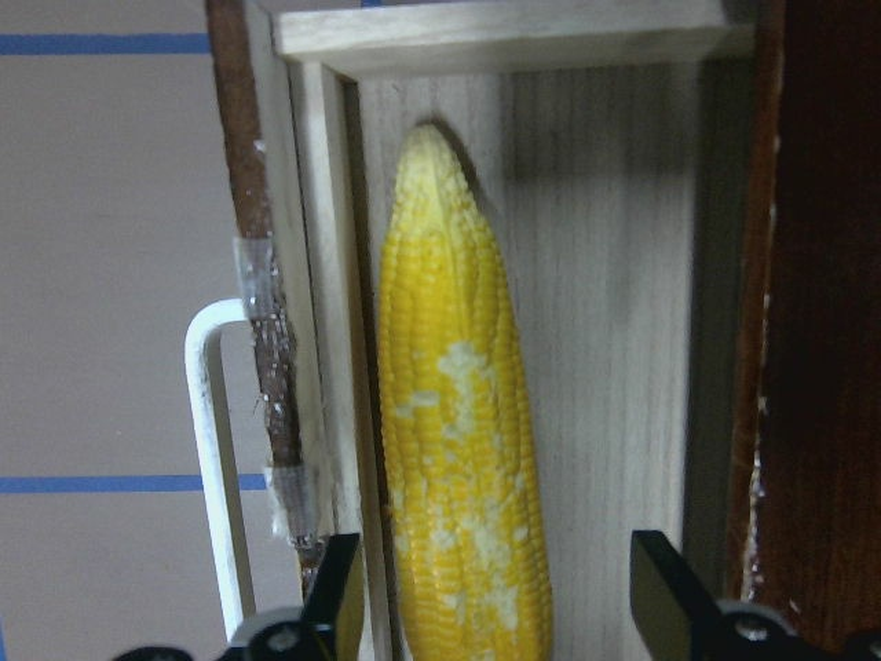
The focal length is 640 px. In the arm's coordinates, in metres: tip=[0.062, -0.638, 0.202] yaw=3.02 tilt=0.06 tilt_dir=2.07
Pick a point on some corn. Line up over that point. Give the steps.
Corn: pixel (457, 430)
Where the gripper would land: (481, 503)
Gap right in the picture ≈ -0.007 m
Gap up in the picture ≈ 0.023 m
Picture right, in the arm's axes = (cos(yaw), sin(yaw)) = (cos(3.02), sin(3.02)) = (-0.993, 0.121)
Picture up, in the arm's axes = (-sin(yaw), cos(yaw)) = (-0.121, -0.993)
Move = gap right * picture right + gap up * picture up = -0.007 * (-0.993, 0.121) + 0.023 * (-0.121, -0.993) = (0.004, -0.024) m
New position = tip + move = (0.062, -0.638) + (0.004, -0.024) = (0.066, -0.662) m
Length of the move = sqrt(0.004^2 + (-0.024)^2) = 0.024 m
Already lined up (within 0.02 m)? 0.024 >= 0.02, so no
